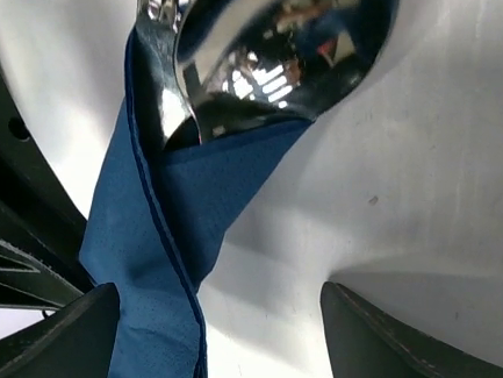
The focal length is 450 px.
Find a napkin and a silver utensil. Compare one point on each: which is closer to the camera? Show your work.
Napkin: at (164, 209), depth ~ 13.9 cm
Silver utensil: at (282, 35), depth ~ 9.7 cm
Comparison: 9.7 < 13.9
Closer to the camera: silver utensil
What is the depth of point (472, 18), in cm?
8.5
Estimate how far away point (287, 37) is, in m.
0.10
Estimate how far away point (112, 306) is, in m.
0.14
